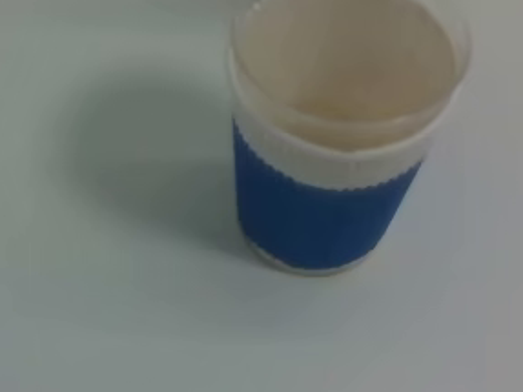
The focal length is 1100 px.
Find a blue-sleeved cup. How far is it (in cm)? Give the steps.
Pixel: (348, 48)
Edges: (230, 58), (422, 159)
Span in pixels = √((422 − 230)² + (159 − 58)²) = 217 px
Real span ≈ 6.8 cm
Depth = focal length × real span / span in pixels = 1100 × 6.8 / 217 = 34.5 cm
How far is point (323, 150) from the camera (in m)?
0.336
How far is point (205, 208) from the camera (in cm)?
43.2
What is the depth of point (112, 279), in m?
0.413
